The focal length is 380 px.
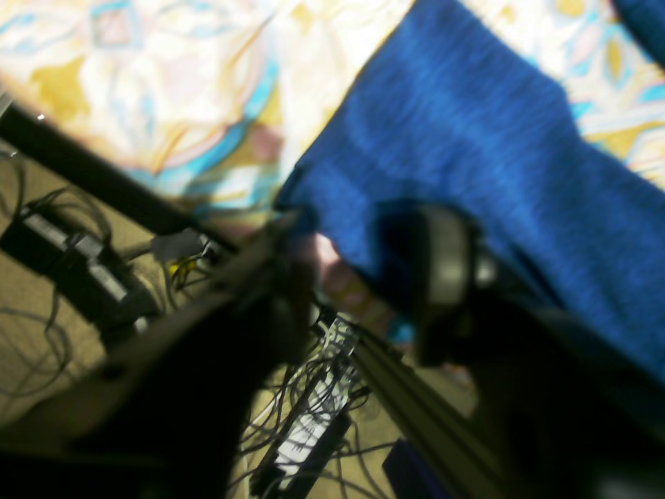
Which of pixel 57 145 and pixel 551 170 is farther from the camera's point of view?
pixel 57 145

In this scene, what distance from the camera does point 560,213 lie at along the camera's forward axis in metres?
0.131

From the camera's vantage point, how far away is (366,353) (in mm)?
732

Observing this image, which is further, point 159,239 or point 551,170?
point 159,239

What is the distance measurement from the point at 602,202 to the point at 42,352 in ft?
3.117

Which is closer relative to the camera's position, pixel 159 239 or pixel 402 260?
pixel 402 260

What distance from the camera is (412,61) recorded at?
0.122 meters

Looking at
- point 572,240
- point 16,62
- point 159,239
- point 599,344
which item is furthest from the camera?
point 159,239

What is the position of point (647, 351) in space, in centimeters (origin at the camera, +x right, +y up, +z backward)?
(13.1, -4.2, -14.0)

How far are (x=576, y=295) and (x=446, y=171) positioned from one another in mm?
71

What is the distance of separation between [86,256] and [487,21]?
31.74 inches

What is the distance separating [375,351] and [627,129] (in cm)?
62.1

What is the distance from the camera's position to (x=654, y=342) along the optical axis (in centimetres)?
14.1

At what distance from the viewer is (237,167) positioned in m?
0.120

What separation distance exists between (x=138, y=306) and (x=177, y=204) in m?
0.726

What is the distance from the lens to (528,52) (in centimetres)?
13.7

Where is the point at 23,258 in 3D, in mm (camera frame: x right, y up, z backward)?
(-557, -16, -751)

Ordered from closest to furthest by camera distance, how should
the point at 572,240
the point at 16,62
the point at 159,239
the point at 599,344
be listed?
1. the point at 599,344
2. the point at 16,62
3. the point at 572,240
4. the point at 159,239

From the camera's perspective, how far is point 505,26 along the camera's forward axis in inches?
5.29

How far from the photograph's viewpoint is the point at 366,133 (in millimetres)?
120

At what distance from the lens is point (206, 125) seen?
118 millimetres

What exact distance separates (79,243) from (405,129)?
2.627 ft

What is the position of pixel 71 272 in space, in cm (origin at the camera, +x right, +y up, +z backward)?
(-47.7, -4.2, -75.5)
